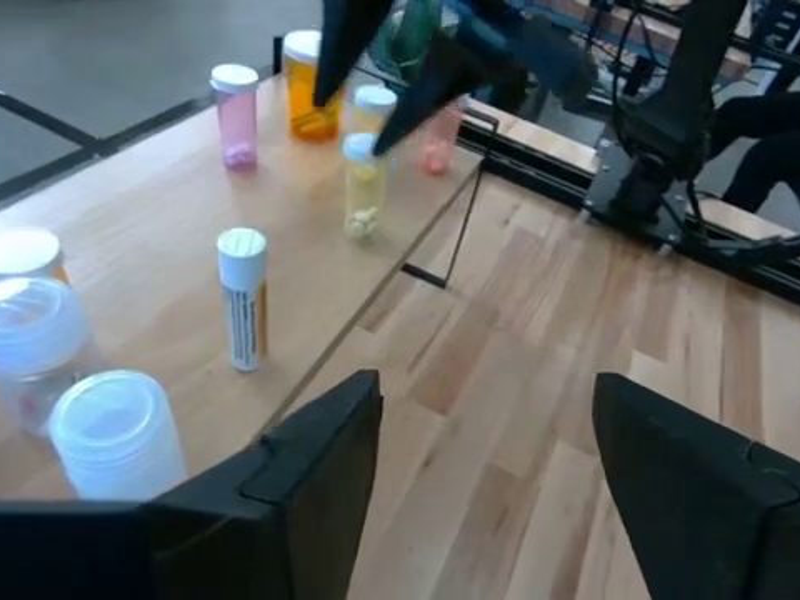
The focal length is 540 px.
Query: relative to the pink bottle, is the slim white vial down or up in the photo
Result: Down.
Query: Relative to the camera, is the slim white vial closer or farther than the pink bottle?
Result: Closer.
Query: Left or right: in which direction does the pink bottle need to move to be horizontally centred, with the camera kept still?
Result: Right.
